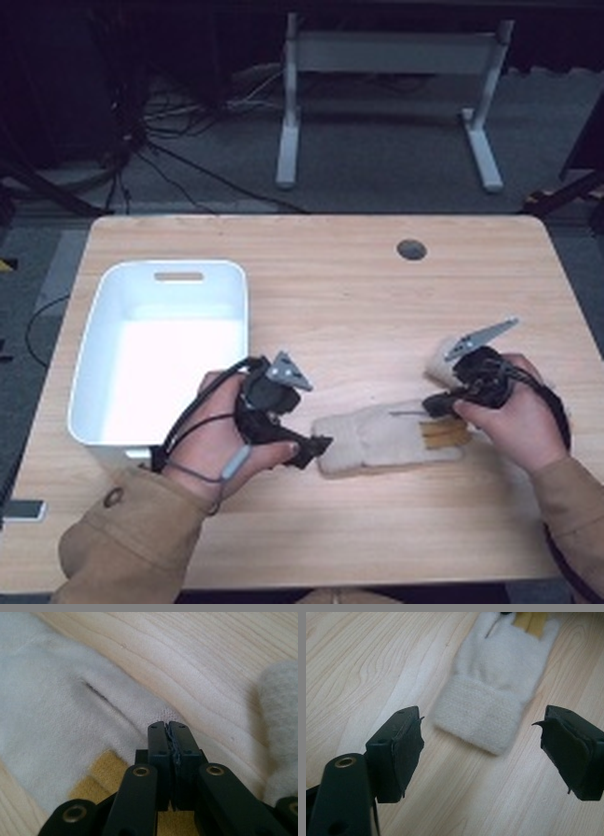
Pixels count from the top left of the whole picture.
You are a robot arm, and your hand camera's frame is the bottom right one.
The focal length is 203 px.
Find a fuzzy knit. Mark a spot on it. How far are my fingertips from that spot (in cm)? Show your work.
Where the fingertips would meet: at (478, 715), depth: about 10.8 cm
Fuzzy knit: at (495, 682), depth: about 18.3 cm
Ahead = object depth - fingertip depth = 18.3 - 10.8 = 7.5 cm
Right of the fingertips: about 1.9 cm
Down from the fingertips: about -3.3 cm
Straight-line distance = sqrt(ahead^2 + right^2 + down^2) = sqrt(7.5^2 + 1.9^2 + (-3.3)^2) = 8.4 cm
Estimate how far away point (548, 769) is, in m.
0.187
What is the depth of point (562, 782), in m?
0.184
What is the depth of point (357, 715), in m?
0.181
